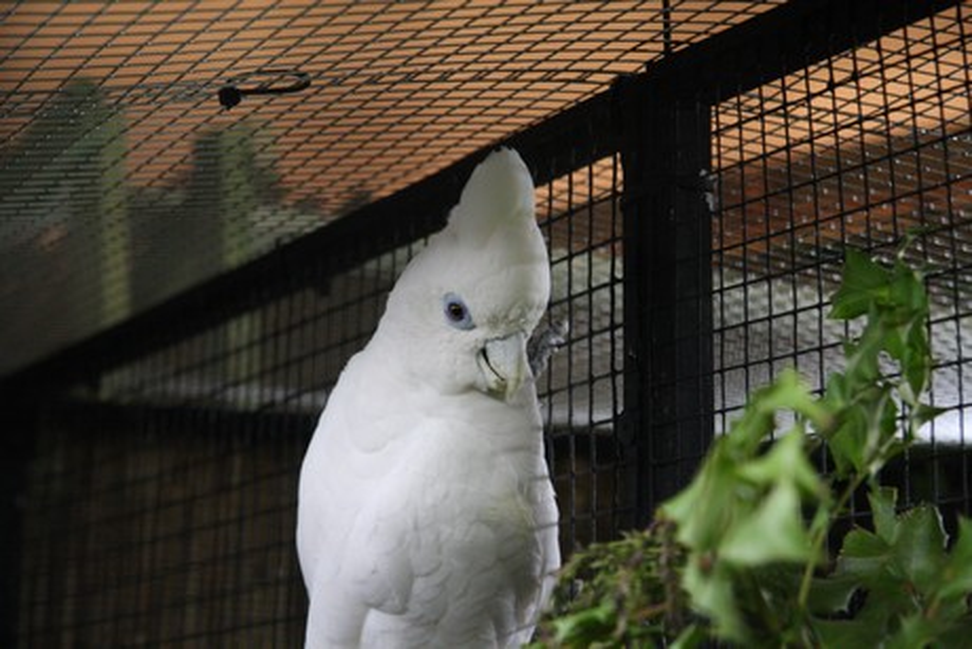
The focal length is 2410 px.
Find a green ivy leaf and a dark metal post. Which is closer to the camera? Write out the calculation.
Green ivy leaf: at (770, 531), depth ≈ 102.6 cm
Dark metal post: at (668, 288), depth ≈ 153.8 cm
Comparison: 102.6 < 153.8
Answer: green ivy leaf
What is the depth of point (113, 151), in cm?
165.4
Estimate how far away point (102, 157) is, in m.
1.665
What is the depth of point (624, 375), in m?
1.546
